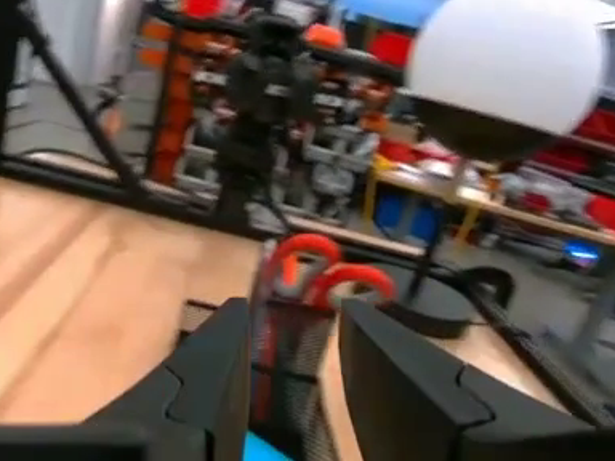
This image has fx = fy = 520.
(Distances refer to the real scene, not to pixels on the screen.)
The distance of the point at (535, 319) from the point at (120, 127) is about 277 centimetres.
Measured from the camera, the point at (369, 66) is 227 centimetres away.
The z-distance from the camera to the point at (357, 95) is 234 centimetres.
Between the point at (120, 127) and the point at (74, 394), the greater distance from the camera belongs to the point at (120, 127).
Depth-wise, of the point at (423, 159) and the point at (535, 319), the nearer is the point at (423, 159).
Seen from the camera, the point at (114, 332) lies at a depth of 42 centimetres.
